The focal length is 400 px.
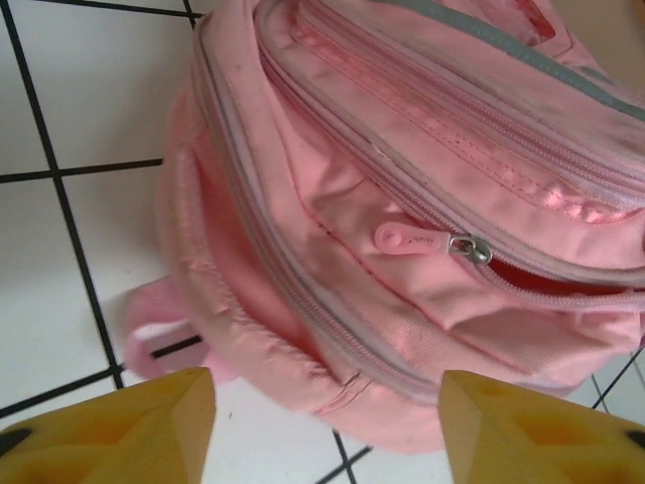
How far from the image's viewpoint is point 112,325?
0.188m

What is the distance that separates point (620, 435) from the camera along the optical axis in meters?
0.063

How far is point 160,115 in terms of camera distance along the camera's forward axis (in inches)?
9.02

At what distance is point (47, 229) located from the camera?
0.607 ft

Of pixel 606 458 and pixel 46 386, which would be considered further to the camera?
pixel 46 386

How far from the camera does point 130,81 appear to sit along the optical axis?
0.225m

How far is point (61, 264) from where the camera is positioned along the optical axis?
184 mm

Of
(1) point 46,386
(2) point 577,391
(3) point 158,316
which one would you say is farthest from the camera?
(2) point 577,391

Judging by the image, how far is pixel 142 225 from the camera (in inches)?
8.21

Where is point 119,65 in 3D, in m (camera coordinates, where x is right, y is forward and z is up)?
(-0.114, 0.224, 0.102)

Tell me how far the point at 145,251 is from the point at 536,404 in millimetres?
188

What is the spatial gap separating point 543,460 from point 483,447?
0.016 metres

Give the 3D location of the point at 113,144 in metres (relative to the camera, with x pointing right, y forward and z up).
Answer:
(-0.110, 0.211, 0.053)

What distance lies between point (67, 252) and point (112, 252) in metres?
0.019

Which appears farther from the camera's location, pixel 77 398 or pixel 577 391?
pixel 577 391

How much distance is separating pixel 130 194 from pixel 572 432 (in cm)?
21.0

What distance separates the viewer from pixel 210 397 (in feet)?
0.300
